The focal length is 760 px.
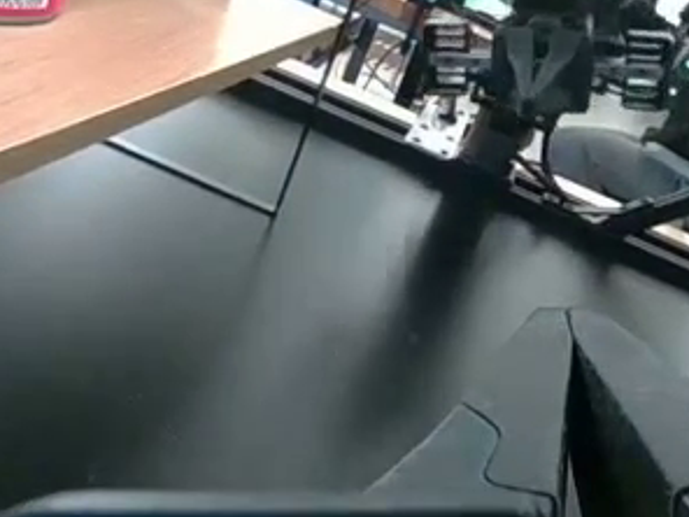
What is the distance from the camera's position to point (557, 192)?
0.753 m

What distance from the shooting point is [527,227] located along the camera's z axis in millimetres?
702

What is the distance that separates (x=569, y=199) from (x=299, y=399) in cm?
45.3

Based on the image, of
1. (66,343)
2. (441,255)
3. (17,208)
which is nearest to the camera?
(66,343)

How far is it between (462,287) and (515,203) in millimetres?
216

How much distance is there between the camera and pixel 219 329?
1.404 feet

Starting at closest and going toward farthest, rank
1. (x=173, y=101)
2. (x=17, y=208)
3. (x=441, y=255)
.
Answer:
(x=173, y=101)
(x=17, y=208)
(x=441, y=255)

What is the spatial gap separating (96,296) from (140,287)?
0.024 metres

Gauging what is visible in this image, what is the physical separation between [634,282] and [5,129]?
1.909 feet

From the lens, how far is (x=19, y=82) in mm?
240

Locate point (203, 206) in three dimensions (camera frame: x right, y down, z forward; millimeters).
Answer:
(-91, -36, 537)

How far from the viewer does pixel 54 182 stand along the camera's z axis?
50.4cm

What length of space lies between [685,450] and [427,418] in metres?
0.358

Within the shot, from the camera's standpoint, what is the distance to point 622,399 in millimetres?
73

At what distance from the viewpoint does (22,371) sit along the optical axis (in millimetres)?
362

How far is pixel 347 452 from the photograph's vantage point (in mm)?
373

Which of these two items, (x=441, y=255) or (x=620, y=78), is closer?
(x=620, y=78)

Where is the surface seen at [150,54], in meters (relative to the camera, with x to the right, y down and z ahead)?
(-0.071, -0.077, 0.301)

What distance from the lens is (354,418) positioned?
0.396 meters

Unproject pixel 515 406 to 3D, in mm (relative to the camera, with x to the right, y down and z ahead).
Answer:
(17, 14, 72)

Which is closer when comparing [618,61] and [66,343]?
[66,343]

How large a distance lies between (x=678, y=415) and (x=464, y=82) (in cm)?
52.3

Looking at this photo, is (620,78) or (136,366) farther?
(620,78)
